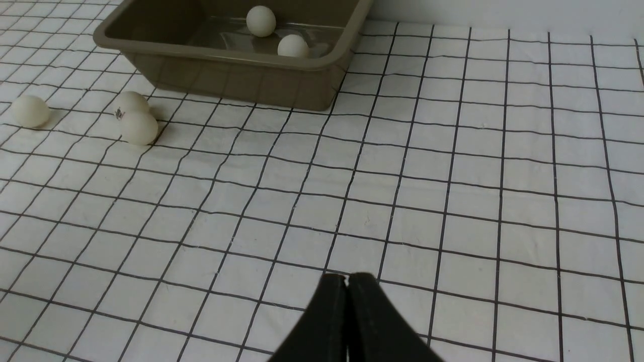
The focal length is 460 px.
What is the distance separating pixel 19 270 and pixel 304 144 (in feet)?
1.00

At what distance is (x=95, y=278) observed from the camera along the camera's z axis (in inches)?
16.66

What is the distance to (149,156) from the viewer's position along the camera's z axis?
1.699ft

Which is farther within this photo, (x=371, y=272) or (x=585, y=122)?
(x=585, y=122)

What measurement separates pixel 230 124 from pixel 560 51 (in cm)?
41.1

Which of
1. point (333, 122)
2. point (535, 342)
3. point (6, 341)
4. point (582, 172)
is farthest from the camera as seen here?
point (333, 122)

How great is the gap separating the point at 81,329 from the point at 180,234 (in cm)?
11.4

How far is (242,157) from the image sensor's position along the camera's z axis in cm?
50.3

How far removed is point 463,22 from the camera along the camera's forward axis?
60.9cm

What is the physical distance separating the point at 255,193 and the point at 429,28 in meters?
0.34

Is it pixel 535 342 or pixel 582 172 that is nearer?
pixel 535 342

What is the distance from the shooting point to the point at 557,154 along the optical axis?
46.1 centimetres

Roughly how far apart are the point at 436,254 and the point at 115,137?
39.6 cm

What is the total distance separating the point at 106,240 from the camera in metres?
0.45

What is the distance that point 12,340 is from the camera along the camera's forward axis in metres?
0.39

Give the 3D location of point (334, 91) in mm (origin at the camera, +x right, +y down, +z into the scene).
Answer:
(3, -114, 535)

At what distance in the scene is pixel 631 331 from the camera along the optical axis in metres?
0.35

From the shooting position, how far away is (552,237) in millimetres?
403

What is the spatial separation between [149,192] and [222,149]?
90 millimetres

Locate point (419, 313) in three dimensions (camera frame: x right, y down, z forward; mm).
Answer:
(71, 101, 371)

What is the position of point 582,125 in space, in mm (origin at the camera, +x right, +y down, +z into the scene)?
(263, -67, 482)

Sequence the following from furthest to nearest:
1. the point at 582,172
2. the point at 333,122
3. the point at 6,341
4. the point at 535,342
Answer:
the point at 333,122 → the point at 582,172 → the point at 6,341 → the point at 535,342

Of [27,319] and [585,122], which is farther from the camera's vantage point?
[585,122]
